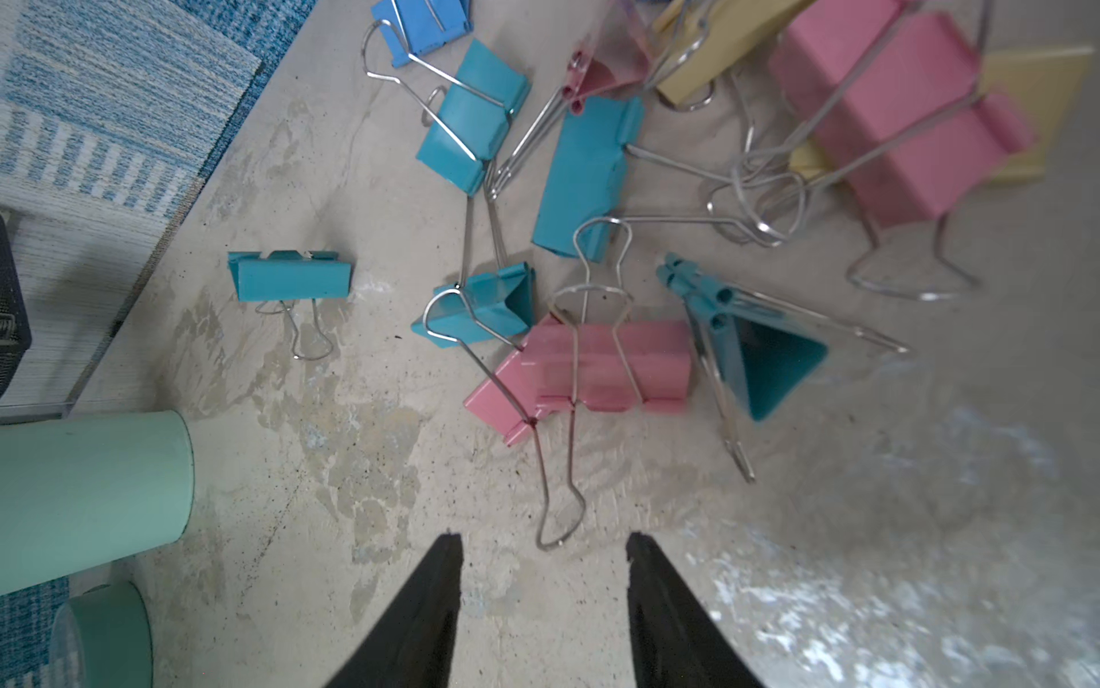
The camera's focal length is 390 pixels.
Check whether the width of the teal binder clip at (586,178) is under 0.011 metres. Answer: no
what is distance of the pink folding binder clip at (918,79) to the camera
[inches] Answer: 3.3 inches, roughly.
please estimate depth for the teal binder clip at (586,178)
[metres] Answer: Somewhere near 0.134 metres.
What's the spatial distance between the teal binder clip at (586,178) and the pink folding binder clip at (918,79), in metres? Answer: It's about 0.084 metres.
